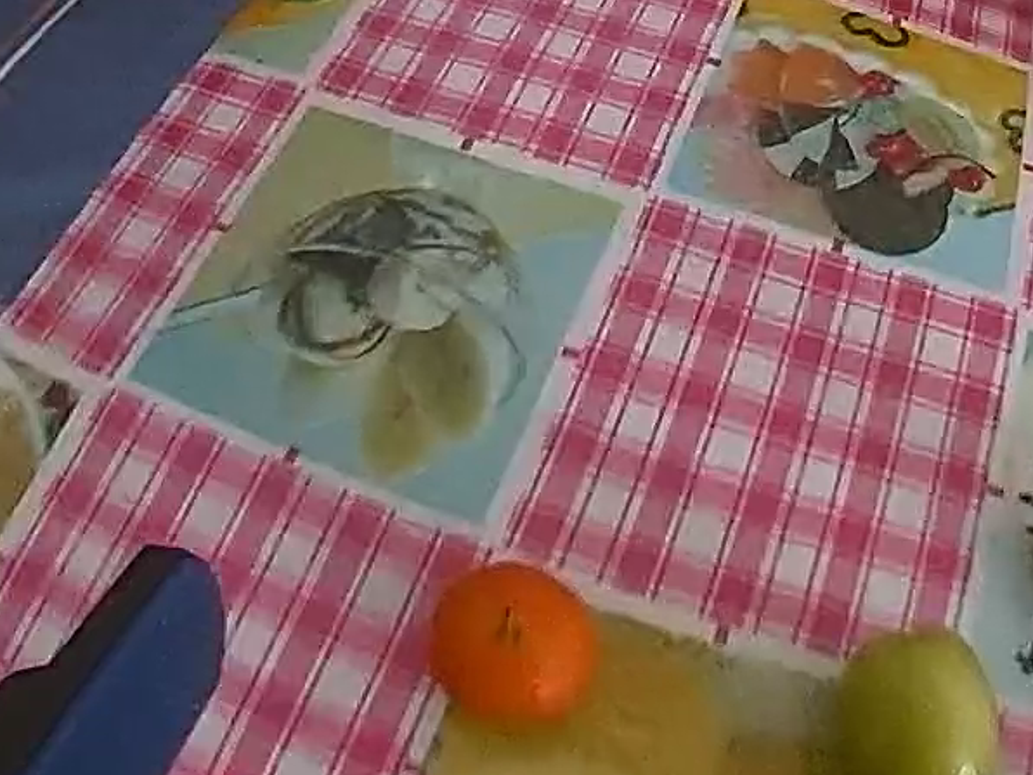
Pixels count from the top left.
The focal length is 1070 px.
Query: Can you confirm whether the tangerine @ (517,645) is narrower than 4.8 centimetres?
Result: yes
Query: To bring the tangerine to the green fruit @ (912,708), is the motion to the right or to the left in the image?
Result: right
